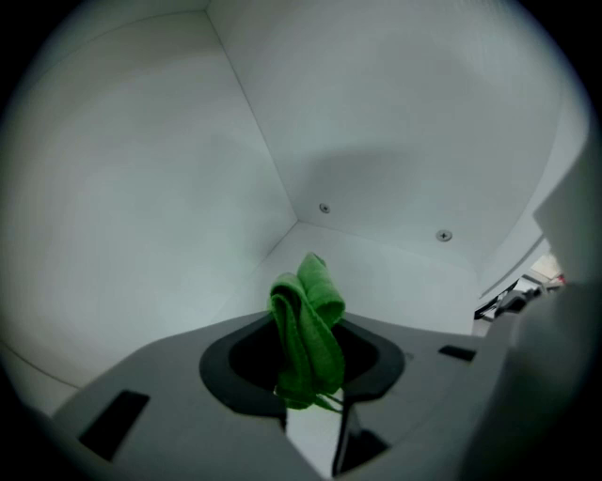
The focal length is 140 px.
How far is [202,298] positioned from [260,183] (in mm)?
153

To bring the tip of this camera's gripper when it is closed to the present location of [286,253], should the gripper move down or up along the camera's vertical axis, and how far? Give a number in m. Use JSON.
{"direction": "up", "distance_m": 0.036}

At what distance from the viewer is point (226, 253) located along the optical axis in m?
0.152

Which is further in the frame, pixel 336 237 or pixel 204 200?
pixel 336 237

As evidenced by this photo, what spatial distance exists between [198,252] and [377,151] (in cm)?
18.5

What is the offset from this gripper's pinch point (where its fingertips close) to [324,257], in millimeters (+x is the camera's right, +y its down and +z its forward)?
(20, -32, 59)

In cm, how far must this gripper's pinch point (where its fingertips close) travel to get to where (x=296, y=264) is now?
7.1

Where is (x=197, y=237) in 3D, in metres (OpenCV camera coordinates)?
(-0.103, -0.003, 0.123)

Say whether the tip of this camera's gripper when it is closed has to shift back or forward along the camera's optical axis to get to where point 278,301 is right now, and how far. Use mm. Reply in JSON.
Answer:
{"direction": "back", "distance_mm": 23}

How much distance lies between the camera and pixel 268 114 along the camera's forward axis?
0.359 feet

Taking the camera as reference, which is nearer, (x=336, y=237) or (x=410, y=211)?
(x=410, y=211)

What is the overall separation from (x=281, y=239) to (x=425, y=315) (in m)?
0.196

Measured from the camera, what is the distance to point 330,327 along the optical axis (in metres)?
0.078

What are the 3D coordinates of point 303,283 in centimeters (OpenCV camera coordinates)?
(0.2, 3.0, 9.6)

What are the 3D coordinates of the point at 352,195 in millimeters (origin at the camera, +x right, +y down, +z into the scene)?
(50, -44, 132)

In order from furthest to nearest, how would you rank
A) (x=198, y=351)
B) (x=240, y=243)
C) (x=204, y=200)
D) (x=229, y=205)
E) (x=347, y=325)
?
1. (x=240, y=243)
2. (x=229, y=205)
3. (x=204, y=200)
4. (x=347, y=325)
5. (x=198, y=351)

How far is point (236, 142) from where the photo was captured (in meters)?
0.120

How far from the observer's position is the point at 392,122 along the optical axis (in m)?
0.067

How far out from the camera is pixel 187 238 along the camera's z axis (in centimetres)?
11.6

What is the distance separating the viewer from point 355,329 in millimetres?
66

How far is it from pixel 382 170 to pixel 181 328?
0.267 m

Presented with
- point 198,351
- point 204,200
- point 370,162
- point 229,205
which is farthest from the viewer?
point 229,205

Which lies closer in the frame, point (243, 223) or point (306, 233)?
point (243, 223)

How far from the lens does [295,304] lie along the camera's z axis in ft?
0.286

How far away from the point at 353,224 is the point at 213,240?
0.155 meters

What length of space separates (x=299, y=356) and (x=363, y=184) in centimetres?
14.1

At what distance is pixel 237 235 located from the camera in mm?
157
